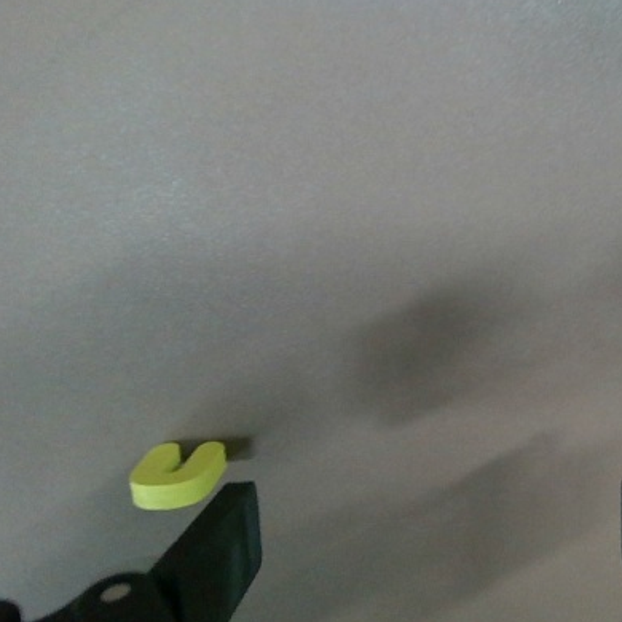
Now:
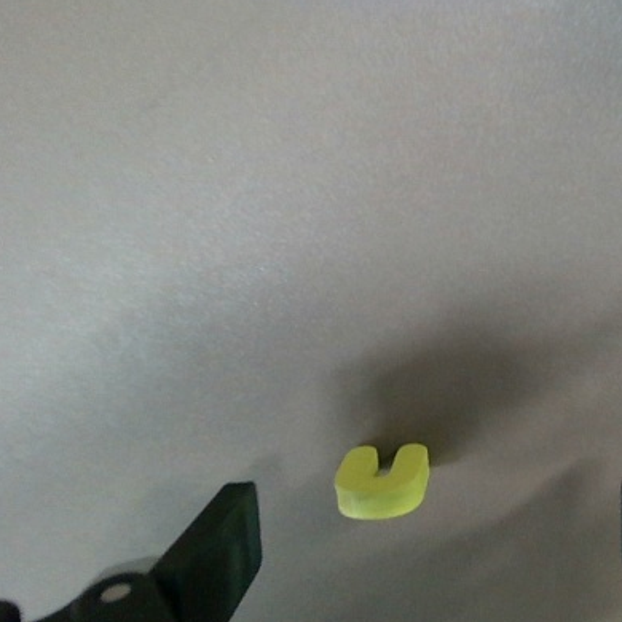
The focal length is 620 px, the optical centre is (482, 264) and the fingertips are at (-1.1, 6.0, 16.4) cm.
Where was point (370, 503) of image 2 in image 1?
[160, 495]
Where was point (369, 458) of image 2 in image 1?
[166, 455]
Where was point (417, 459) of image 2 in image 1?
[210, 456]
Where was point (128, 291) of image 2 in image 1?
out of view
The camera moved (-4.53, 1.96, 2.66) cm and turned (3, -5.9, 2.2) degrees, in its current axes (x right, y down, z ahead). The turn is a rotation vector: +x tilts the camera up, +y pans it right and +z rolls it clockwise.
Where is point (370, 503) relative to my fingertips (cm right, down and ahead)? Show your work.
In image 1: (160, 495)
Lens distortion: small
Without the rotation = (160, 495) rotated by (-3, 5.9, -2.2) degrees = (241, 532)
Disparity in x = 241 - 370 = -129 px
Pixels from centre = 241 - 482 = -241 px
Depth = (focal length × move right - pixels from centre × move ahead) / disparity = (620 × (-4.53) - (-241) × 2.66) / (-129) = (-2808.6 - (-641.06)) / (-129) = -2167.54 / (-129) = 16.8 cm
Right of the camera = (x - centre x) × depth / focal length = (370 - 482) × 16.8 / 620 = -3.0 cm
Down from the camera = (y - centre y) × depth / focal length = (503 - 264) × 16.8 / 620 = 6.5 cm
Offset = (right, down, depth) - fingertips = (-3.0, 6.5, 16.8) - (-1.1, 6.0, 16.4) = (-1.9, 0.5, 0.4) cm
Between the fingers? yes
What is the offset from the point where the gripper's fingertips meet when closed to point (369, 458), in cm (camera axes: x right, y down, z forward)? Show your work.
In image 1: (166, 455)
Lens distortion: small
Without the rotation = (166, 455) rotated by (-3, 5.9, -2.2) degrees = (246, 492)
Disparity in x = 246 - 369 = -123 px
Pixels from centre = 246 - 482 = -236 px
Depth = (focal length × move right - pixels from centre × move ahead) / disparity = (620 × (-4.53) - (-236) × 2.66) / (-123) = (-2808.6 - (-627.76)) / (-123) = -2180.84 / (-123) = 17.7 cm
Right of the camera = (x - centre x) × depth / focal length = (369 - 482) × 17.7 / 620 = -3.2 cm
Down from the camera = (y - centre y) × depth / focal length = (458 - 264) × 17.7 / 620 = 5.5 cm
Offset = (right, down, depth) - fingertips = (-3.2, 5.5, 17.7) - (-1.1, 6.0, 16.4) = (-2.1, -0.5, 1.3) cm
Between the fingers? maybe
